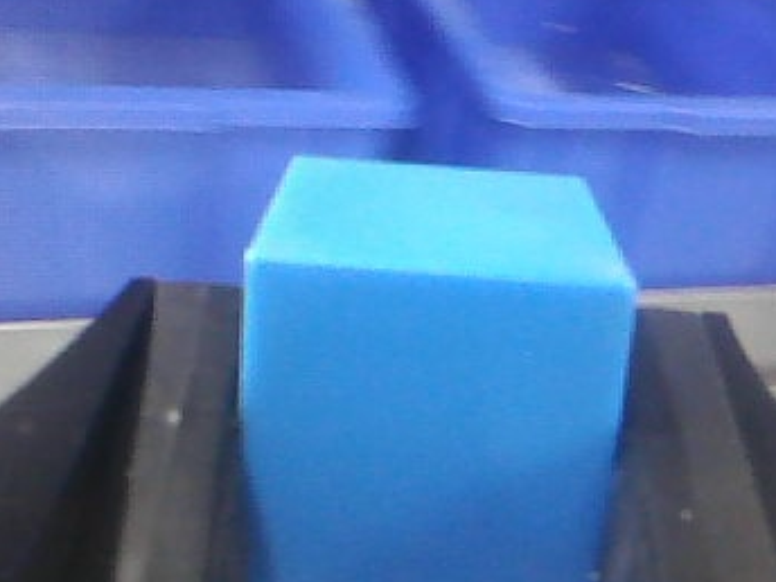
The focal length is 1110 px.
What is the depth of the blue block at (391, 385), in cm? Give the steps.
True size ≈ 3.5 cm
Edge pixels: (242, 374), (623, 403)
Size in the image = sqrt((623 - 242)^2 + (403 - 374)^2) = 382 px
Distance = focal length * true size / size in the image = 1110 * 3.5 / 382 = 10.2 cm
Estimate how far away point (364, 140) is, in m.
0.677
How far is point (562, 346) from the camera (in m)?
0.100
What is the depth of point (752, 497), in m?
0.088
